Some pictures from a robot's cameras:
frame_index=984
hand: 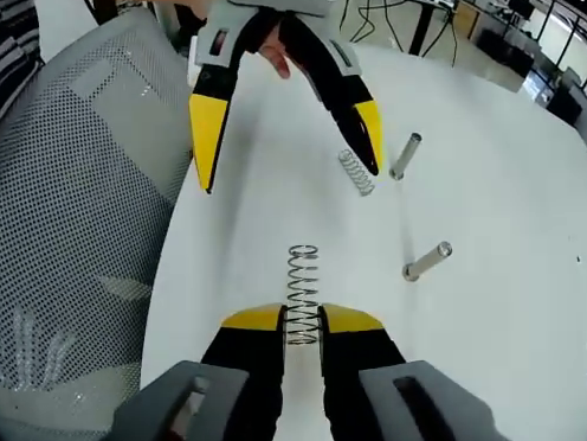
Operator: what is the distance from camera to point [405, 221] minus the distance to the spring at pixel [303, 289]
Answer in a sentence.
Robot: Seen from the camera, point [405, 221] lies further off than the spring at pixel [303, 289] by about 4cm.
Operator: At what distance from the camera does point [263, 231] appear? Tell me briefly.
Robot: The image puts point [263, 231] at a depth of 22cm.
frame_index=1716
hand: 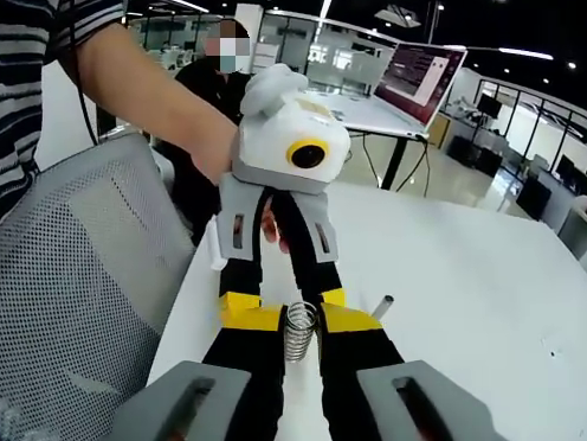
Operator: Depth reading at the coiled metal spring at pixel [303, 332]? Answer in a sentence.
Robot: The coiled metal spring at pixel [303, 332] appears at a camera distance of 12cm.
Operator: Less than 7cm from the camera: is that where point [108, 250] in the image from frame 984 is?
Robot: No.
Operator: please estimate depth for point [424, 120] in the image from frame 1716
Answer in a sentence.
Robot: The distance between the camera and point [424, 120] in the image from frame 1716 comes out to 53cm.
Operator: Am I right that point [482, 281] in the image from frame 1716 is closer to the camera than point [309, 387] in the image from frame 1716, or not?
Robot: No.
